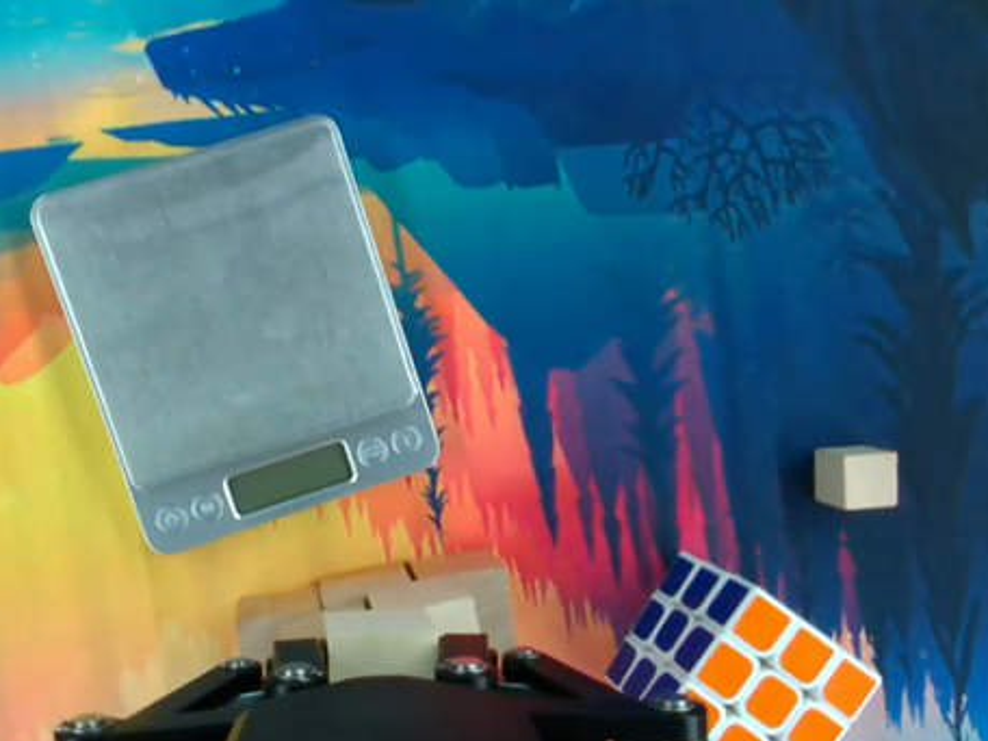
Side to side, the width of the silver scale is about 10.4 cm.
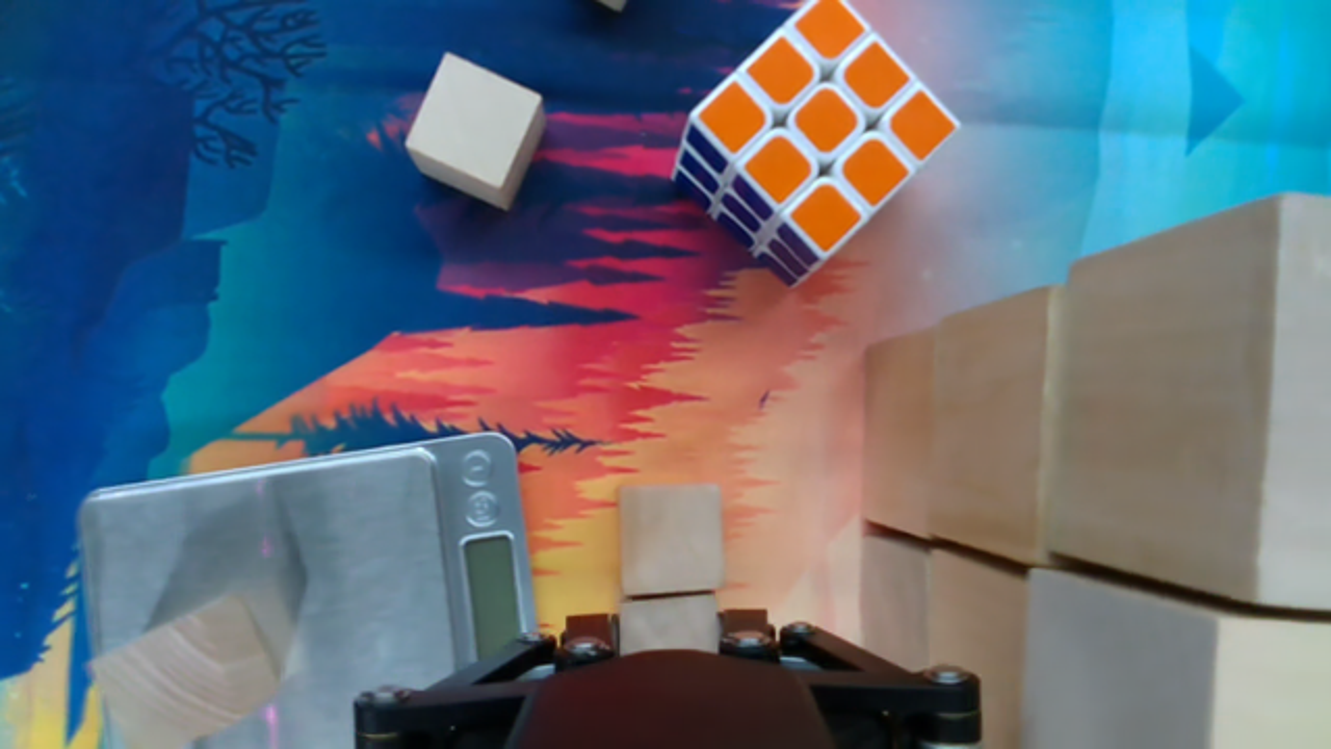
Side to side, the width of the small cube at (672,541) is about 2.9 cm.
